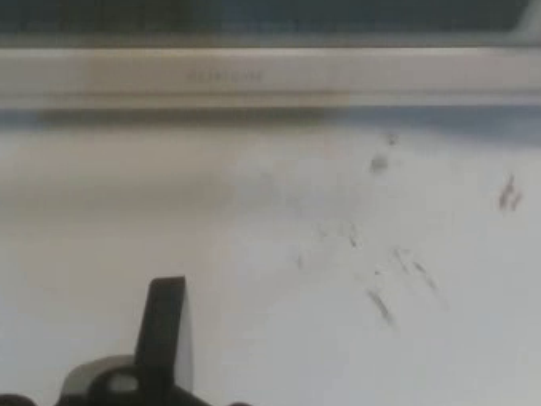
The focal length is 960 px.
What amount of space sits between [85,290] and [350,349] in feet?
0.474

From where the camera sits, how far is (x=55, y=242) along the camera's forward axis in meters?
0.533

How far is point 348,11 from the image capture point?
1.717 feet

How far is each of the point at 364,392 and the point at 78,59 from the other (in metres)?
0.233

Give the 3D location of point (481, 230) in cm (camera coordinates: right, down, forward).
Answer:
(12.0, 1.6, 56.3)

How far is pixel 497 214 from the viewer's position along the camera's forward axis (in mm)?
570

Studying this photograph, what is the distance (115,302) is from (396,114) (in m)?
0.209

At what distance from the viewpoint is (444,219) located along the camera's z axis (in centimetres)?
56.5

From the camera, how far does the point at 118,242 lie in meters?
0.537

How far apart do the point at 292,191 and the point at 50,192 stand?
0.140m

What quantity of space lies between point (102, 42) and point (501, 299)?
0.261 metres

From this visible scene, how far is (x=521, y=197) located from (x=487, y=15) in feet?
0.371

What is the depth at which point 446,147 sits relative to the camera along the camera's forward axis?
0.589m

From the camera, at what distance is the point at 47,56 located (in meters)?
0.518

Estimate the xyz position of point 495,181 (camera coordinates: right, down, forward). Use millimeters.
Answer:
(133, -13, 582)

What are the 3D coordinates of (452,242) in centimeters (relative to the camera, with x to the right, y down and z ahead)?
(10.3, 2.2, 55.8)

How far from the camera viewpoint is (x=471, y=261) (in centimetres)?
55.3

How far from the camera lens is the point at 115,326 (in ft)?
1.680
